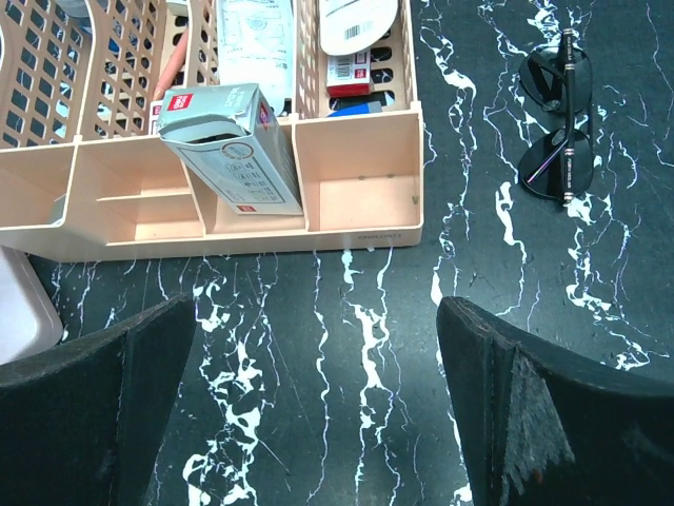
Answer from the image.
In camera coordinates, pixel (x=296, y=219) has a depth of 0.32 meters.
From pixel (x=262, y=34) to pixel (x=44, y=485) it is 0.38 meters.
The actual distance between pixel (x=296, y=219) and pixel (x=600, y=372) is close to 0.26 meters.
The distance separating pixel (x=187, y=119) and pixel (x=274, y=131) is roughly 0.05 meters.
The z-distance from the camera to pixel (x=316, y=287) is 0.33 meters.
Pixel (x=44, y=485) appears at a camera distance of 0.07 meters.
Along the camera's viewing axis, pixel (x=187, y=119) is 0.21 meters out.
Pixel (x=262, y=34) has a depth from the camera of 0.37 meters.
